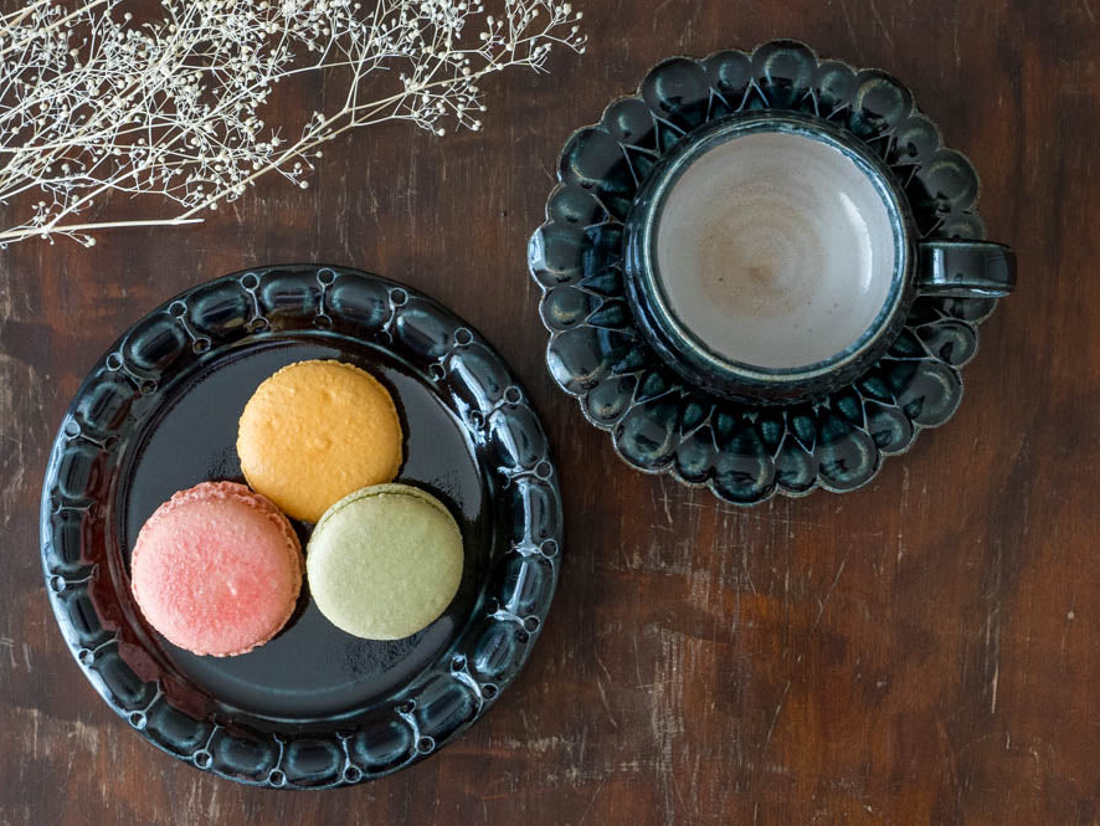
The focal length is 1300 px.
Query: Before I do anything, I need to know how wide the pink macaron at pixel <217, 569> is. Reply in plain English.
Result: About 4.8 cm.
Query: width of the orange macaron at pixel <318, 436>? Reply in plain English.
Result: About 4.6 cm.
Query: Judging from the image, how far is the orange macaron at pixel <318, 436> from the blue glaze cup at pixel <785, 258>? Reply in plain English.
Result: It comes to 13.7 cm.
